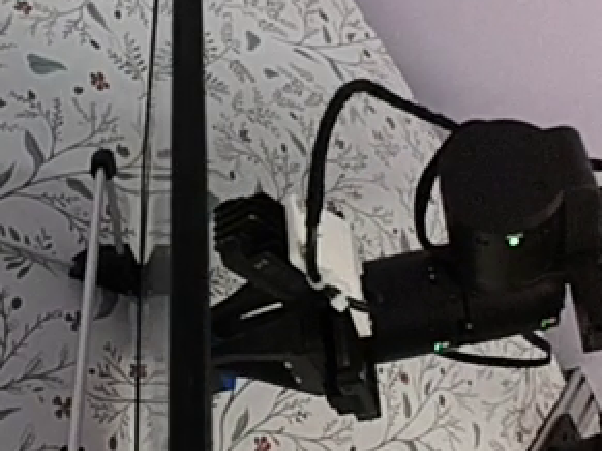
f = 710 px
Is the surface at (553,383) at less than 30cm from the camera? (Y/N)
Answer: N.
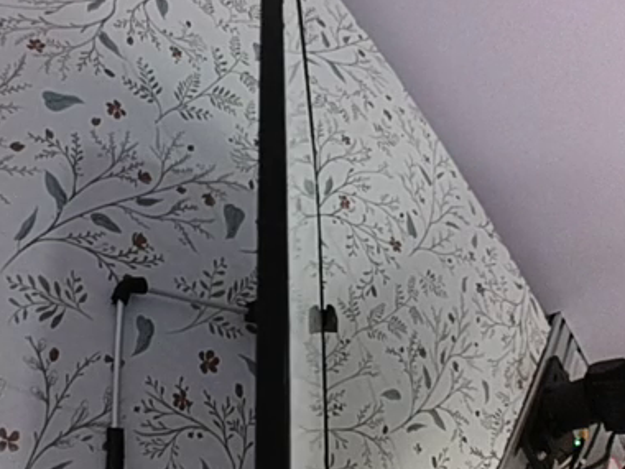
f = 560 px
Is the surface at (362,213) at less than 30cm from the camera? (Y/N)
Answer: N.
